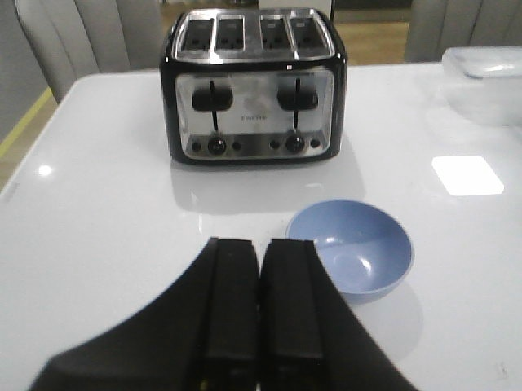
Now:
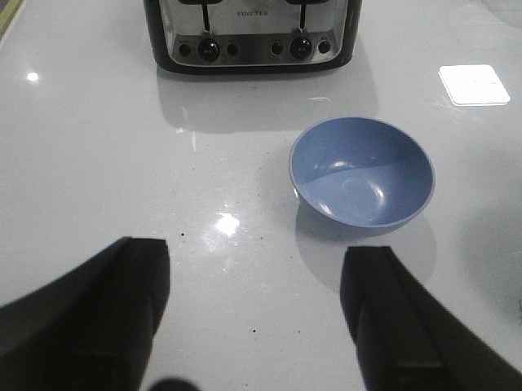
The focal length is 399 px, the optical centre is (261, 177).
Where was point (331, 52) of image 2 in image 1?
[321, 147]
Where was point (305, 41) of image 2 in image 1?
[298, 139]
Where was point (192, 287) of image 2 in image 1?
hidden
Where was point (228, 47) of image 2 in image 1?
[233, 144]
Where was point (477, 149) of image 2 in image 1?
[454, 228]
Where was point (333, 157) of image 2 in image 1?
[325, 234]
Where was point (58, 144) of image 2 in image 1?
[81, 226]
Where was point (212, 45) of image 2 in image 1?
[220, 142]
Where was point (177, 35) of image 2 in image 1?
[190, 135]
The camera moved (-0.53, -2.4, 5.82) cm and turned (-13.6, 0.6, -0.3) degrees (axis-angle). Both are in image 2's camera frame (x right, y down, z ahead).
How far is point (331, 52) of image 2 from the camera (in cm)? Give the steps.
Match in image 1: (321, 147)
Lens distortion: small
Without the rotation = (321, 147) rotated by (13.6, -0.6, 0.3) degrees = (320, 49)
Parallax in x = 320 − 331 = -11 px
Pixels from centre = 320 − 261 = 59 px
Depth = (focal length × move right − pixels from centre × move ahead) ÷ parallax = (399 × (-0.53) − 59 × 5.82) ÷ (-11) = (-211.47 − 343.38) ÷ (-11) = -554.85 ÷ (-11) = 50.4 cm
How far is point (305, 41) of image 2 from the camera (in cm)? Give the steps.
Match in image 1: (298, 139)
Lens distortion: small
Without the rotation = (298, 139) rotated by (13.6, -0.6, 0.3) degrees = (296, 40)
Parallax in x = 296 − 305 = -9 px, too small to triangulate
Depth by eye ≈ 49.4 cm
